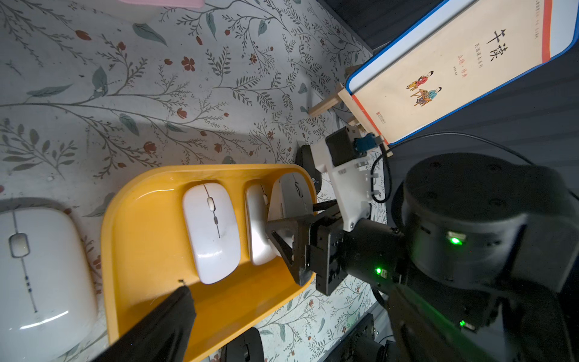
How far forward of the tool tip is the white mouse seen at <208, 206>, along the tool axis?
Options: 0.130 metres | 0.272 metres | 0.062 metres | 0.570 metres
0.130 metres
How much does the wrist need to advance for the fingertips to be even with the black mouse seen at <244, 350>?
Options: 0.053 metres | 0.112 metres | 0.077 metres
0.077 metres
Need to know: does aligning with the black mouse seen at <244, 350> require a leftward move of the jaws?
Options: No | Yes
Yes
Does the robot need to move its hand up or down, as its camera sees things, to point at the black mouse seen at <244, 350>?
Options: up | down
down
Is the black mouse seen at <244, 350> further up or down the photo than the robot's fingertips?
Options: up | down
down
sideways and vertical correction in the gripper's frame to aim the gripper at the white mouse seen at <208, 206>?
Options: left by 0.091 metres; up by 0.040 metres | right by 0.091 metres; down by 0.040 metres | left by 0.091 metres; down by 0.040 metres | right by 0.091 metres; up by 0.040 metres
left by 0.091 metres; down by 0.040 metres
